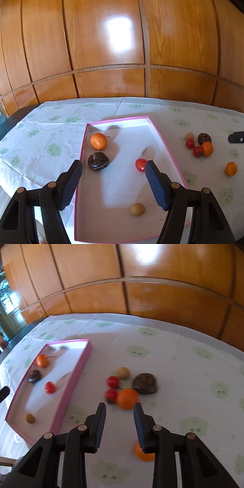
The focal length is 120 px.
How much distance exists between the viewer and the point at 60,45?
1.491 feet

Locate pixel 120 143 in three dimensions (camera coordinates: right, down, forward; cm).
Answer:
(-0.3, 5.5, 29.3)

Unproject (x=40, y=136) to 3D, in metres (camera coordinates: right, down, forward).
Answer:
(-0.294, 0.050, 0.342)

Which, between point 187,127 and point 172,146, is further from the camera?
point 187,127

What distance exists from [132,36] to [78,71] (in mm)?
329

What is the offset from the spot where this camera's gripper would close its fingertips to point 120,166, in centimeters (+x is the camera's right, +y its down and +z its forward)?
(0.7, 5.0, 10.7)

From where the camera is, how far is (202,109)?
443 mm

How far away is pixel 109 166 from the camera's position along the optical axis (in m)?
0.23

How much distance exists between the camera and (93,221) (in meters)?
0.13

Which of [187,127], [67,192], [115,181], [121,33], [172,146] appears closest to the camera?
[67,192]

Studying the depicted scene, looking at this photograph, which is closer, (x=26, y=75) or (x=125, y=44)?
(x=125, y=44)

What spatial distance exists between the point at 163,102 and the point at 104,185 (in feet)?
1.40

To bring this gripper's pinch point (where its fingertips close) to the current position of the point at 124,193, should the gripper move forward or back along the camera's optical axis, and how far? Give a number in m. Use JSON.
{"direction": "forward", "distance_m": 0.054}

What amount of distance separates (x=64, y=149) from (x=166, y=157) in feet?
0.86

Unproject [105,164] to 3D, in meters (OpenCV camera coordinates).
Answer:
(-0.033, 0.085, 0.217)

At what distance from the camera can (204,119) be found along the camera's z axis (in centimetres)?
38.2

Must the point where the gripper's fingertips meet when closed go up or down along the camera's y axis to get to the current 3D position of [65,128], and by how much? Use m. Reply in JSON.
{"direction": "up", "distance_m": 0.025}

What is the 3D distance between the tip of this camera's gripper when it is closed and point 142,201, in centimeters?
11.2

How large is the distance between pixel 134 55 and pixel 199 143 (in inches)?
17.14

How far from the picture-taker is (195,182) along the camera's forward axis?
185 millimetres

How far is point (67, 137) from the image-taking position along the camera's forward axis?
329mm

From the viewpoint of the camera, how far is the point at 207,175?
0.19m

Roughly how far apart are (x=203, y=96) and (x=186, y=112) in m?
0.20

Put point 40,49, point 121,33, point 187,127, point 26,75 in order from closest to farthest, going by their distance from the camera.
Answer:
1. point 187,127
2. point 121,33
3. point 40,49
4. point 26,75

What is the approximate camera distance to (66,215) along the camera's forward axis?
5.51 inches

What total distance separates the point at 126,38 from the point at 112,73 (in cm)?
19.1
